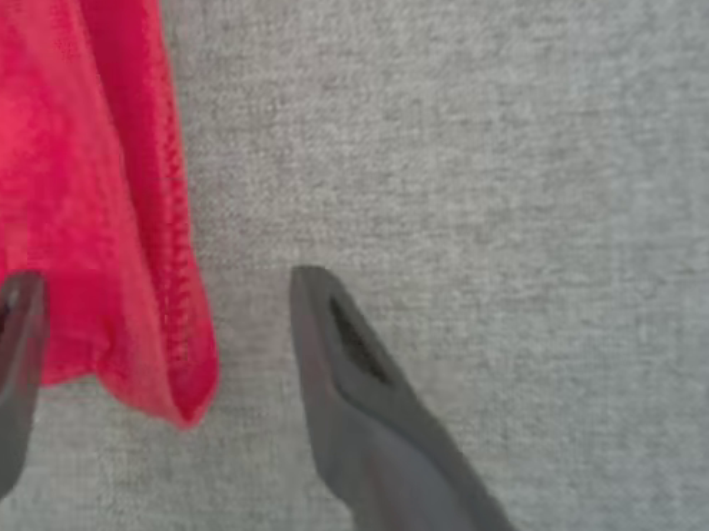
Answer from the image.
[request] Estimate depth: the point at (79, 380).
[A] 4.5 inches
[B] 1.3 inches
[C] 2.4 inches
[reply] [A] 4.5 inches
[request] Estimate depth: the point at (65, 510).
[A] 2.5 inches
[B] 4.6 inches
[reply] [B] 4.6 inches
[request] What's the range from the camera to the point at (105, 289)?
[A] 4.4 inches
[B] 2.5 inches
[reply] [A] 4.4 inches
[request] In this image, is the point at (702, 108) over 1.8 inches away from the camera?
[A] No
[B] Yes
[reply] [B] Yes
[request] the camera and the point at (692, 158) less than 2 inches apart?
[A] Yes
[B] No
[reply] [B] No
